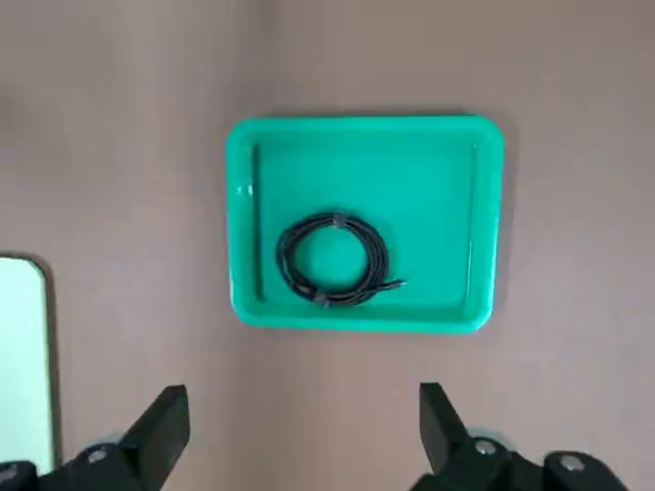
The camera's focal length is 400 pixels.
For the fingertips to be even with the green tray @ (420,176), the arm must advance 35.6 cm.
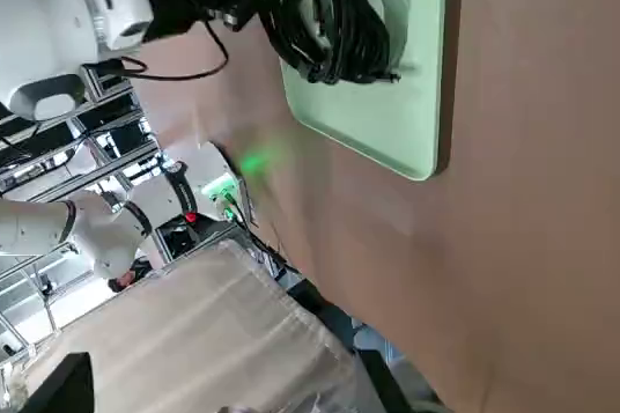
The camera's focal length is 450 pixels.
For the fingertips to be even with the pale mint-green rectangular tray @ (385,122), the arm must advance 38.1 cm.
